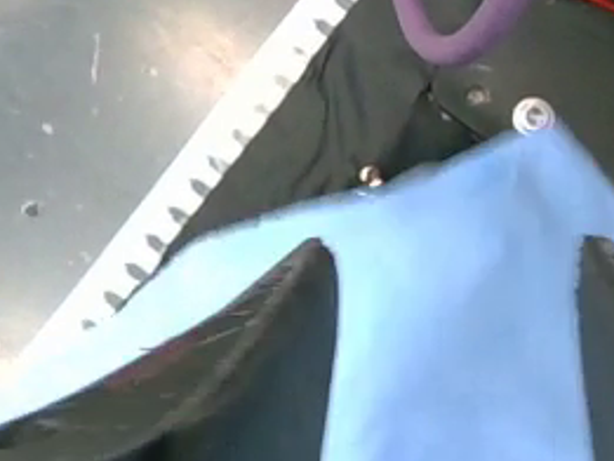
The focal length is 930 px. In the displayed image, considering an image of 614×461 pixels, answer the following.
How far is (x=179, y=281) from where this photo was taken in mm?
292

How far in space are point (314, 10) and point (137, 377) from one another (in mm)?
216

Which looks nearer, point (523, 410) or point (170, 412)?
point (170, 412)

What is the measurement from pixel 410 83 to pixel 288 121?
4.0 centimetres

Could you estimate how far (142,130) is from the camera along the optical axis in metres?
0.304

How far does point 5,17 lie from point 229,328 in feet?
0.762

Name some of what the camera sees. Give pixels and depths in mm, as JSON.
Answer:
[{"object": "slotted metal rail", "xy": [259, 92], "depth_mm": 298}]

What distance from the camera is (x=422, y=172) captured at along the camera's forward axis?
28.4cm

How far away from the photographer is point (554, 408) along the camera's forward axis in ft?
0.893

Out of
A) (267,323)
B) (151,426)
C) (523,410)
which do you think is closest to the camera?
(151,426)

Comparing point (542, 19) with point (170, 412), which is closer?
point (170, 412)

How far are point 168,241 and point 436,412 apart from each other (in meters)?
0.098

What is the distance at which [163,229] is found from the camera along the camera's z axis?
30.2 cm

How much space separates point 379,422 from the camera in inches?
10.99

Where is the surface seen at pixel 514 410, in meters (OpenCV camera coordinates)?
(0.062, 0.053, 0.274)

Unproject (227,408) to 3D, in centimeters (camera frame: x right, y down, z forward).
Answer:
(-0.7, 1.6, 8.8)

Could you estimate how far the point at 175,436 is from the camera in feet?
0.263

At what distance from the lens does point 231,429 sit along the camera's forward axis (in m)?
0.088
